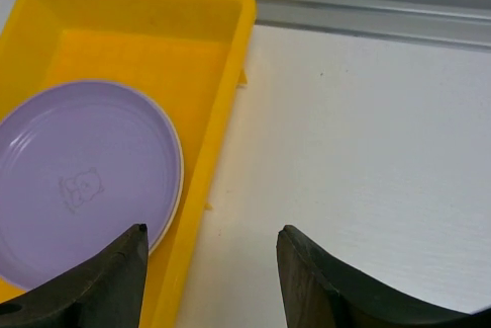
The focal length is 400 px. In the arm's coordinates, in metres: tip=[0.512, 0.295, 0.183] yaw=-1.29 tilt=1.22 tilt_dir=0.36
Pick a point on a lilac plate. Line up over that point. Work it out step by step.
Lilac plate: pixel (83, 165)
Going straight down, the gripper lands at: (265, 282)
Gap right in the image ≈ -0.163 m
Gap up in the image ≈ 0.109 m
Image right, in the arm's axes = (cos(yaw), sin(yaw)) = (cos(-1.29), sin(-1.29)) = (0.277, -0.961)
Image up, in the arm's axes = (-sin(yaw), cos(yaw)) = (0.961, 0.277)
Move = gap right * image right + gap up * image up = -0.163 * (0.277, -0.961) + 0.109 * (0.961, 0.277) = (0.060, 0.187) m
Target = tip + move = (0.512, 0.295) + (0.060, 0.187) = (0.572, 0.482) m
Distance to move = sqrt(0.060^2 + 0.187^2) = 0.196 m
Already lined up (within 0.02 m)? 0.196 >= 0.02, so no
